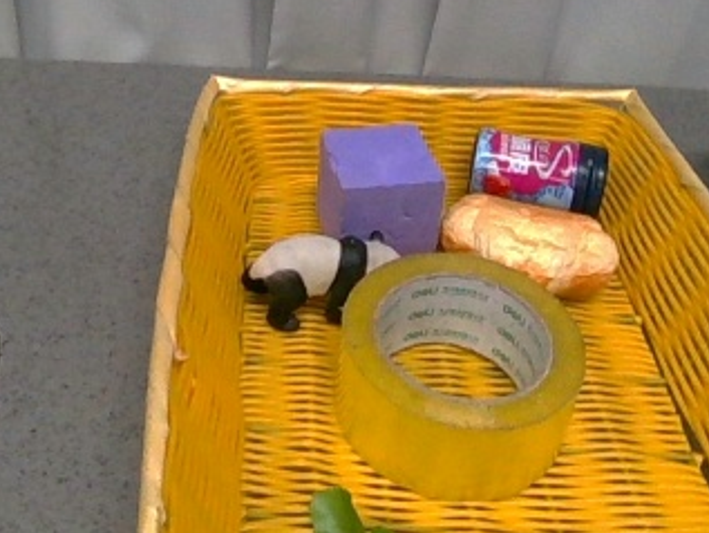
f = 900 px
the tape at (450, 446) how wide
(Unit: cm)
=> 10.5 centimeters
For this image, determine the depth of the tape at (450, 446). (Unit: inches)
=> 14.7 inches
